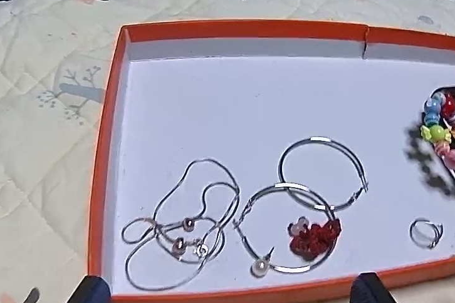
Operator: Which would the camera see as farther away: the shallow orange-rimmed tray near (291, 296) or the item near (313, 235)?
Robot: The item near (313, 235).
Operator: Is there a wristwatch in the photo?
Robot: No, there isn't.
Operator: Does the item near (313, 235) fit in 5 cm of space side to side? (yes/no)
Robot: Yes.
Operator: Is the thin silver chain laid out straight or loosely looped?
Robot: The chain is loosely looped.
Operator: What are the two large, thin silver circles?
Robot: Hoop earrings.
